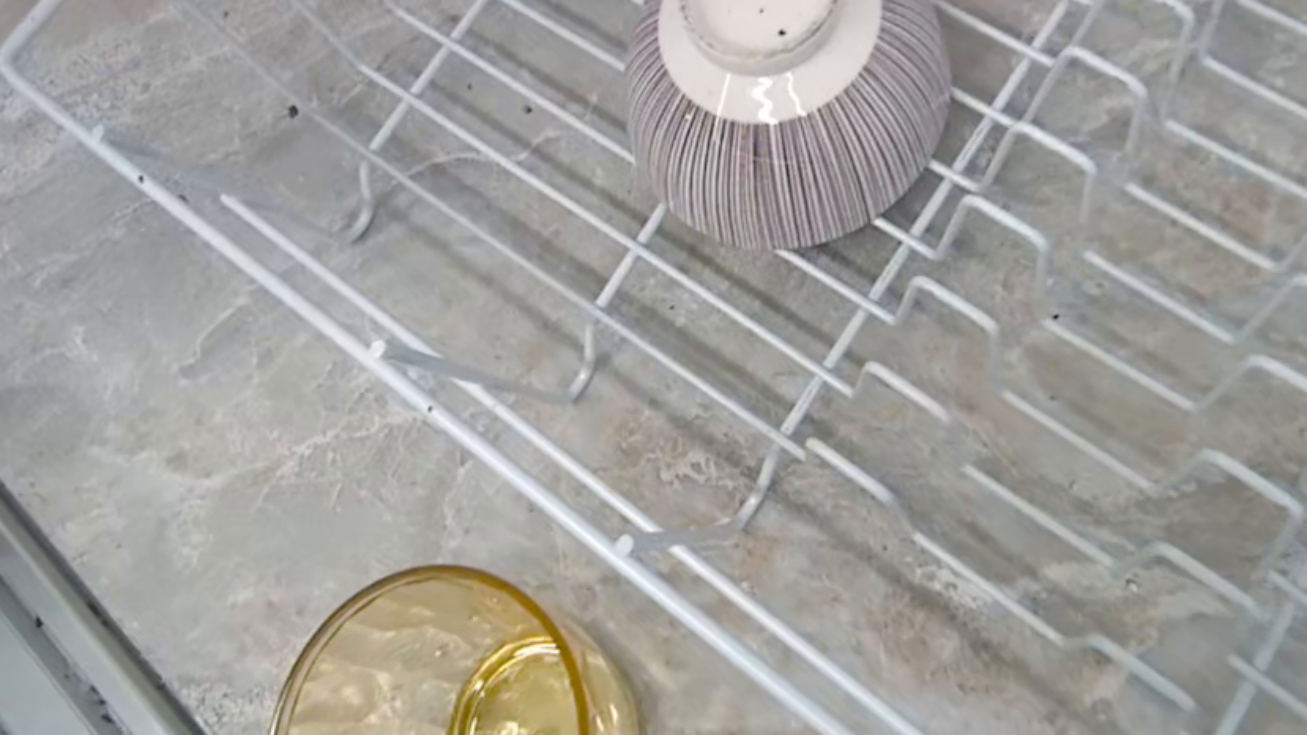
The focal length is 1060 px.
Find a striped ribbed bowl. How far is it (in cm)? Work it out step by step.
Location: (787, 106)
Edge pixels: (645, 26), (934, 149)
Size in pixels = √((934 - 645)² + (149 - 26)²) = 314 px
Actual size ≈ 9.8 cm
Depth = focal length × actual size / size in pixels = 1060 × 9.8 / 314 = 33.1 cm
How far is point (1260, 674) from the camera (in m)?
0.29
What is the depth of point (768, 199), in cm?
33.1
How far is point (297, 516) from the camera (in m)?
0.38
